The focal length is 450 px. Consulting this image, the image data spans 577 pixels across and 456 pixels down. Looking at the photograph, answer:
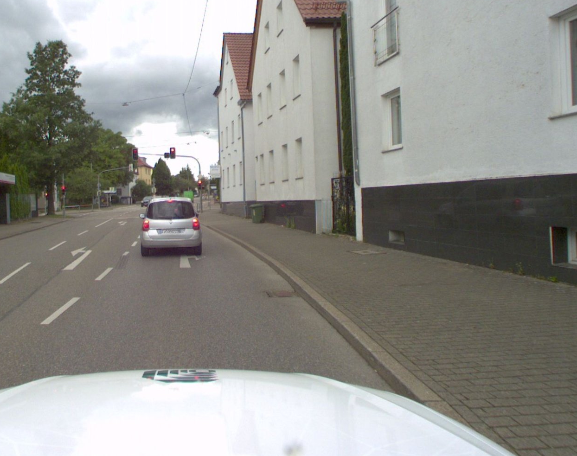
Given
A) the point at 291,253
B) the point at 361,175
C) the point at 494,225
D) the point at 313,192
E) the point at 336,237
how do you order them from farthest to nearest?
1. the point at 313,192
2. the point at 336,237
3. the point at 361,175
4. the point at 291,253
5. the point at 494,225

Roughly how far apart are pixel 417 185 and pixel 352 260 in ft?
7.13

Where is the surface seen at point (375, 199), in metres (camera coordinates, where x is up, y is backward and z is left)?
(0.75, -12.44, -2.05)

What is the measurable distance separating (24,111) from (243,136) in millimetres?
24946

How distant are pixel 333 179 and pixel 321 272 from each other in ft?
26.4

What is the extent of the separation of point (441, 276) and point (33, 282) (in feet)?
23.4

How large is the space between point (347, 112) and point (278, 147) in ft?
19.9

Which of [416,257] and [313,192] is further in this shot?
[313,192]

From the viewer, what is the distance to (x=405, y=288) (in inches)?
290

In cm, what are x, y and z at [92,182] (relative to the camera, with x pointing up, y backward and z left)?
(685, -6436, 3013)

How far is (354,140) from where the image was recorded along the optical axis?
13.1 m

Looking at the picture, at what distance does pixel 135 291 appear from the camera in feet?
23.5

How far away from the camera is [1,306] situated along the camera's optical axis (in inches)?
232

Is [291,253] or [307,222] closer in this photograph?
[291,253]

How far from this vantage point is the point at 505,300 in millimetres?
6559

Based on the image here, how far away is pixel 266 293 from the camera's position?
24.6 feet

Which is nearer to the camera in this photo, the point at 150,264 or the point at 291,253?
the point at 150,264

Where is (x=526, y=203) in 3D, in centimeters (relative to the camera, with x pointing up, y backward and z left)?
(40, -805, -347)

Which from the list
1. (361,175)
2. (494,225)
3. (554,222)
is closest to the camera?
(554,222)

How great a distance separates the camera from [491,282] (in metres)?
7.73

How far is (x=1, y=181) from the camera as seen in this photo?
81.3ft

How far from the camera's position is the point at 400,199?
11.3 m

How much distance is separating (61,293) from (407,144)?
798 centimetres
